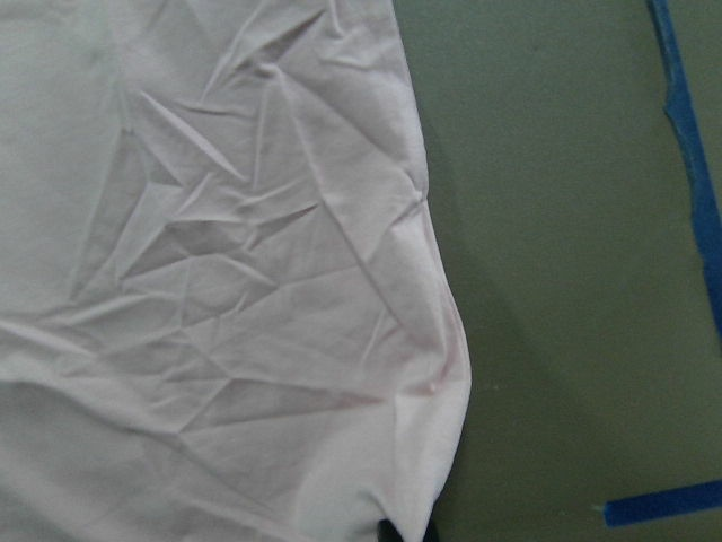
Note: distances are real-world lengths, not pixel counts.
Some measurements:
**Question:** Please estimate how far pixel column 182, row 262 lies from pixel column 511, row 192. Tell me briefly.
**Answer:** It's about 0.132 m.

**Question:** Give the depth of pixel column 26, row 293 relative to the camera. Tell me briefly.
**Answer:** Close to 0.218 m.

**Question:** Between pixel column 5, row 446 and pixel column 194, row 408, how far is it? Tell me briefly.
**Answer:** Just about 0.087 m.

